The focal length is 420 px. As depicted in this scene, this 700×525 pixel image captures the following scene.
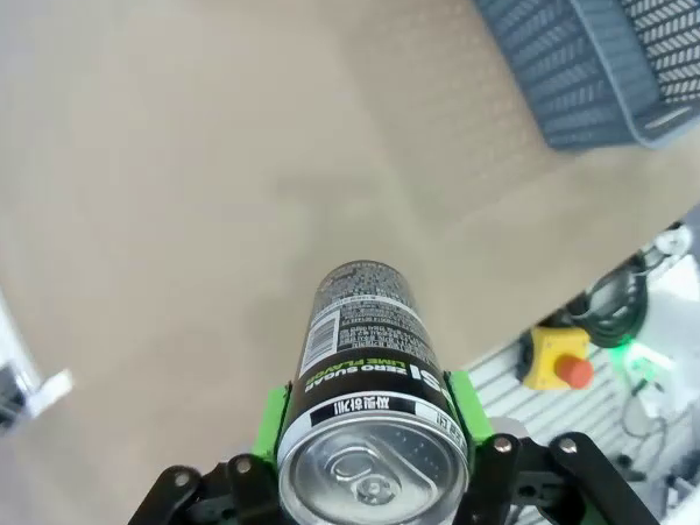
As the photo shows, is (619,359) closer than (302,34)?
No

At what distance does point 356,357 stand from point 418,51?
31.6 centimetres

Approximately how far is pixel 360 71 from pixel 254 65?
0.090 meters

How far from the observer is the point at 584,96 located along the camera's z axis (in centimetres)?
27.7

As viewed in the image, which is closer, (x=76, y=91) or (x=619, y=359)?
(x=76, y=91)

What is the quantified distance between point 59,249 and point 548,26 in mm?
448

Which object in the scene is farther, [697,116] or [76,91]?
[76,91]

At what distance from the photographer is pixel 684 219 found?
0.532m

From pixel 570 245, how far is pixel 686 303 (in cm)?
31.0

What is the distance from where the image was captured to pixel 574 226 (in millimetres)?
376

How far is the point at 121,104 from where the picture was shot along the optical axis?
1.019 ft

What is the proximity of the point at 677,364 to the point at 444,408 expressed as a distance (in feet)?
1.828

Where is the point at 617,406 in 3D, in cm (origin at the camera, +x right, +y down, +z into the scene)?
(43.6, 23.1, 56.1)

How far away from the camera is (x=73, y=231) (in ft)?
1.025

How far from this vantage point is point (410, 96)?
34.5 cm

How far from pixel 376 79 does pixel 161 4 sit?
0.697ft

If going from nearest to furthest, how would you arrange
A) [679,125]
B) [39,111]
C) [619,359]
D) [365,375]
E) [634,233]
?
[365,375] → [679,125] → [39,111] → [634,233] → [619,359]

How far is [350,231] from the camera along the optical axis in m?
0.346

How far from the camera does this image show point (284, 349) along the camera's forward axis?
1.136ft

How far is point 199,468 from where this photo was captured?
1.127 feet

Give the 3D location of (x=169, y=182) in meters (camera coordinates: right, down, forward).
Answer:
(-0.149, -0.067, 0.323)

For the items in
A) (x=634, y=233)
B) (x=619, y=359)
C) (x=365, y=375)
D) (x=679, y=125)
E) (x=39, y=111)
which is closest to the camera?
(x=365, y=375)

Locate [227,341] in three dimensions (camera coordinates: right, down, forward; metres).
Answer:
(-0.103, 0.066, 0.339)
